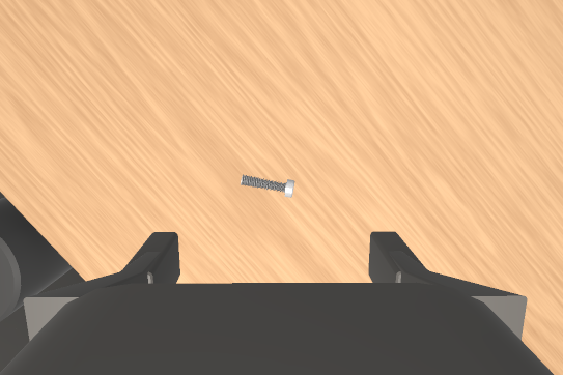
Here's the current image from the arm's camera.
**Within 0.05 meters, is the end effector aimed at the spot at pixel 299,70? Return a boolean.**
False

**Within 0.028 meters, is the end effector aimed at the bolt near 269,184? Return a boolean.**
True

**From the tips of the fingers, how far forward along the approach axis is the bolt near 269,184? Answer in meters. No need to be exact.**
I'd say 0.13 meters.

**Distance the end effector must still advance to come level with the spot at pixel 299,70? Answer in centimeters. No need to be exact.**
Around 15 centimeters forward.

